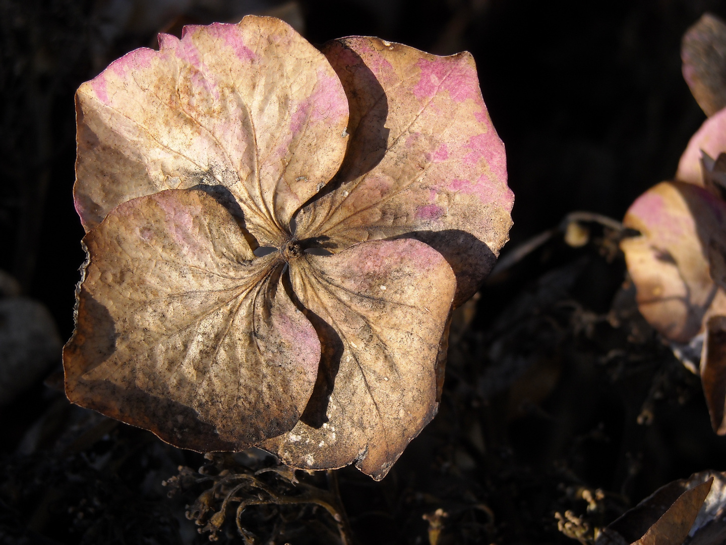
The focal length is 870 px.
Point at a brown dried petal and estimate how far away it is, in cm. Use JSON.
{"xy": [214, 123], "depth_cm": 6.5}
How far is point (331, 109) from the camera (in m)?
0.063
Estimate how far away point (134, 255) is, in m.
0.064
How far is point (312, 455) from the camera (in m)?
0.065
